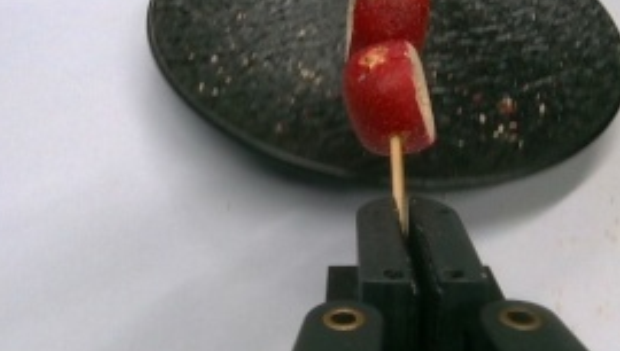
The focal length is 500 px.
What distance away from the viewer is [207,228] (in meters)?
0.175

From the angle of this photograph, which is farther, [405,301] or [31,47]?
[31,47]

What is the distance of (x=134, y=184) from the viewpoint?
18.7 cm

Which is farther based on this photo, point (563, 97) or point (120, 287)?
point (563, 97)

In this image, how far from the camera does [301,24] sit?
23.9cm

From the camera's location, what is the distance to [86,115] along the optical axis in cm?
21.0

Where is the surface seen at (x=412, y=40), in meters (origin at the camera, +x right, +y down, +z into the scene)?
(0.026, -0.034, 0.127)

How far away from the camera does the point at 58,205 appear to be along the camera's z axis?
18.1 cm

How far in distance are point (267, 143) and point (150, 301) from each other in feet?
0.206

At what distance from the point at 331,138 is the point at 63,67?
0.129 metres

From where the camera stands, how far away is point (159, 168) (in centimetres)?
19.2

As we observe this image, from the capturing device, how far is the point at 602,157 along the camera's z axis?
203 mm

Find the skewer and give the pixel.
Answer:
(396, 170)

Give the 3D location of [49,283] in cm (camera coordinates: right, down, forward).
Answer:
(-8.1, 3.4, 16.1)

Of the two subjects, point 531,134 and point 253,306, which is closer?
point 253,306

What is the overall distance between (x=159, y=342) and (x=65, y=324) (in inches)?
1.14

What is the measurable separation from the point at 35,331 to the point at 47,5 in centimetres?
17.5

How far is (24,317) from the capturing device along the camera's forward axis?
0.502 feet
